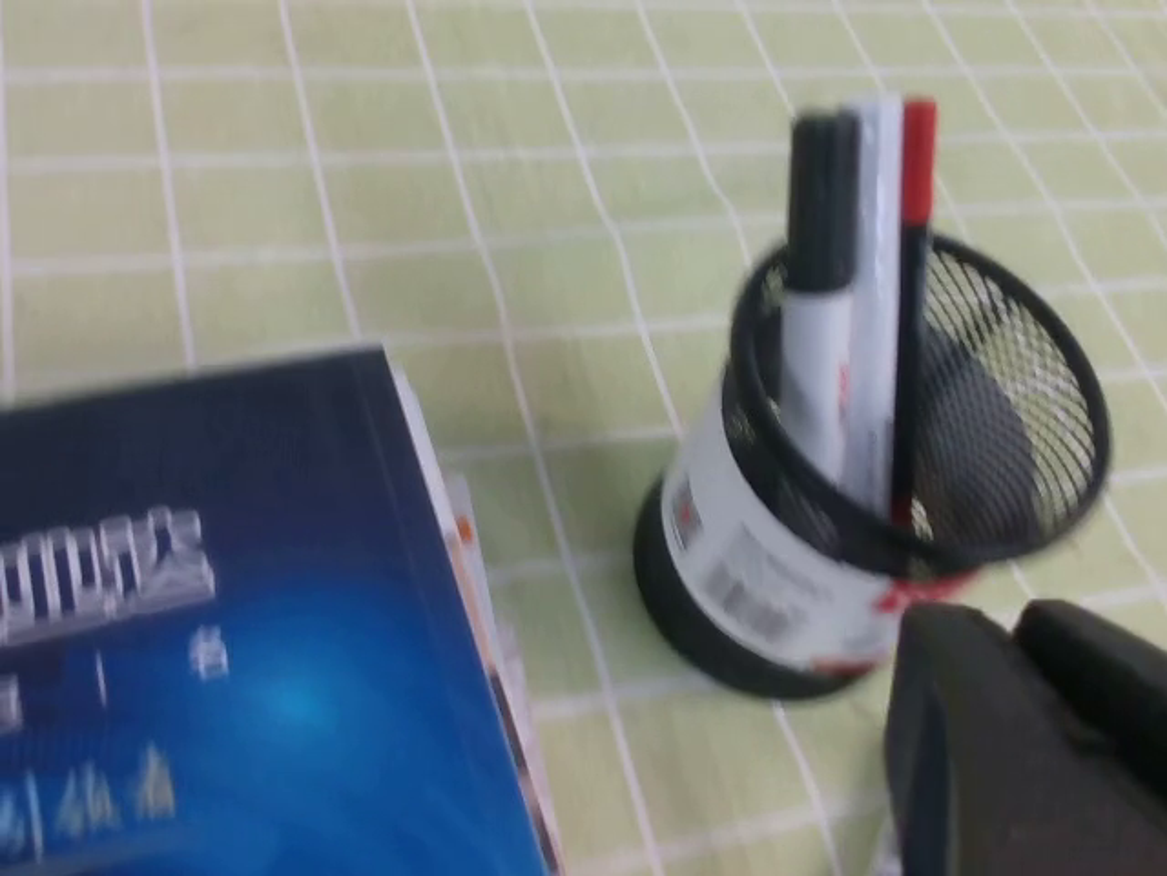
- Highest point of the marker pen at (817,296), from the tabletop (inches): 5
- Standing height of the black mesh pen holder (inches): 4
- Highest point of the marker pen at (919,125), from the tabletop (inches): 5
